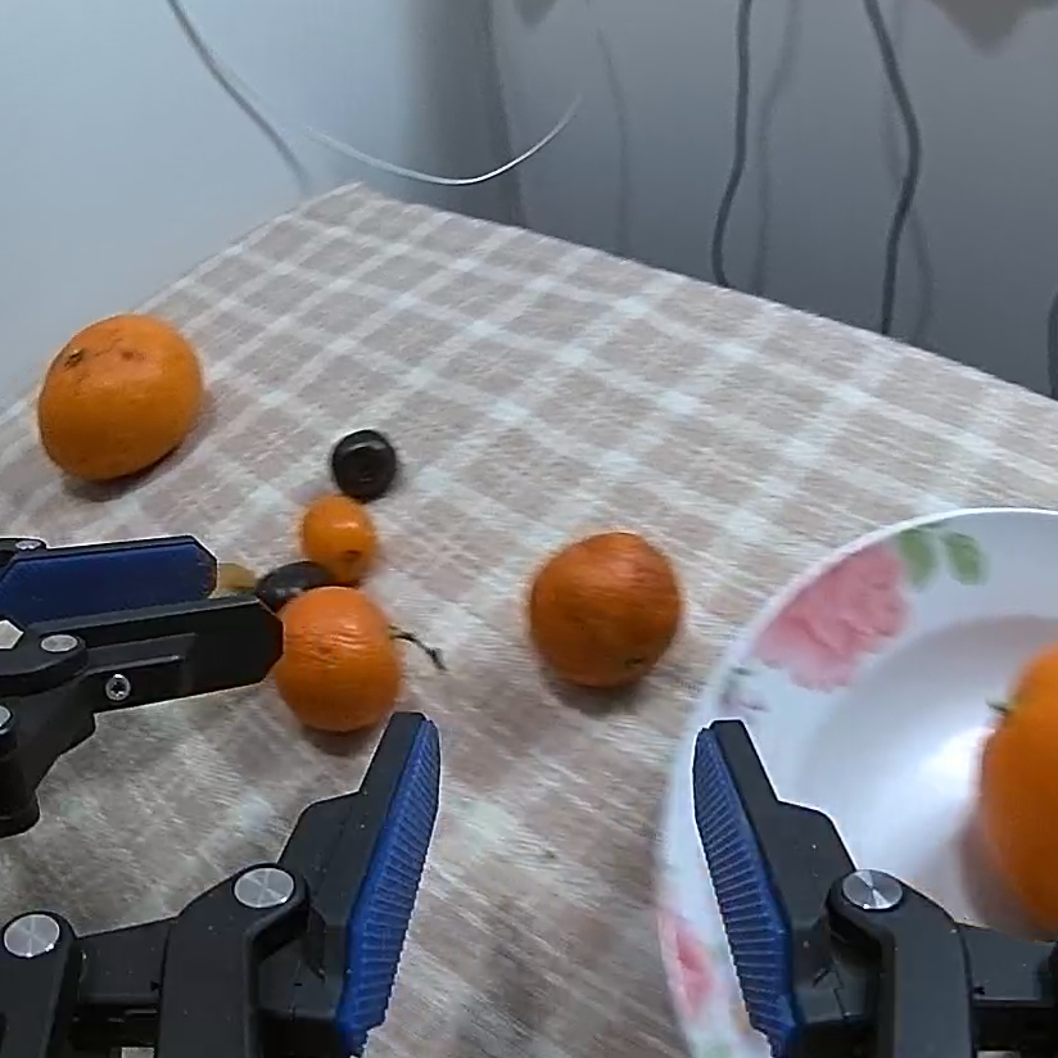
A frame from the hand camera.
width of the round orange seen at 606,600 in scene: 37 millimetres
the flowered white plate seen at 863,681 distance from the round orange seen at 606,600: 64 millimetres
